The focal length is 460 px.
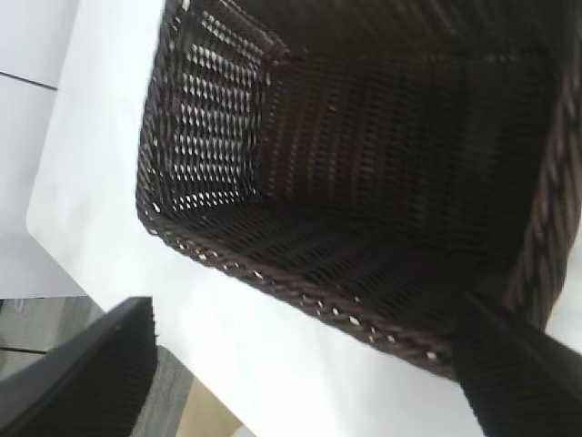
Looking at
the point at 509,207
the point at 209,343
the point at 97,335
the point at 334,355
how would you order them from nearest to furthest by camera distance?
the point at 97,335
the point at 509,207
the point at 334,355
the point at 209,343

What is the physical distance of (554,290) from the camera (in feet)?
0.493

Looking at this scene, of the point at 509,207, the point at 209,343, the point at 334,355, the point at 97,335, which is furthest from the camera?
the point at 209,343

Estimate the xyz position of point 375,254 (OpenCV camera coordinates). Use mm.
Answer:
(48, 27, 276)

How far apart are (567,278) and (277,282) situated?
15.5 centimetres

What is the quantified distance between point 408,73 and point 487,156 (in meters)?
0.082

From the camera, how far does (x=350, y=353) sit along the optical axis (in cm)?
33.0

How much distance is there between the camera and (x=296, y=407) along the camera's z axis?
0.356m

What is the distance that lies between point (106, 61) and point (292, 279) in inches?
20.35

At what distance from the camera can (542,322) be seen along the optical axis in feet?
0.499

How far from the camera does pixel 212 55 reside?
1.232ft

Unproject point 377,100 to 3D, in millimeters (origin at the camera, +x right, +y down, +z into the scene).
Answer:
(60, -77, 333)

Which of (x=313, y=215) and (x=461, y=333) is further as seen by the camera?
(x=313, y=215)

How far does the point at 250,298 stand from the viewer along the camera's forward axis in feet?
1.313

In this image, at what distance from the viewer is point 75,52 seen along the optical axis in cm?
69.5

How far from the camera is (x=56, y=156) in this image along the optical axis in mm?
692

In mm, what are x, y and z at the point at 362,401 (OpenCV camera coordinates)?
(47, 131, 320)

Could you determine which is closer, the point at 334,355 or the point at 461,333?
the point at 461,333

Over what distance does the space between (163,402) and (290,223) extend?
5.196 ft

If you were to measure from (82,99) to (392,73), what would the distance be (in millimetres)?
497

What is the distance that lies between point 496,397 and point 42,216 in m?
0.732

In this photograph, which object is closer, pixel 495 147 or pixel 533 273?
pixel 533 273

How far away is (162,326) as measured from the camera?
0.475 m
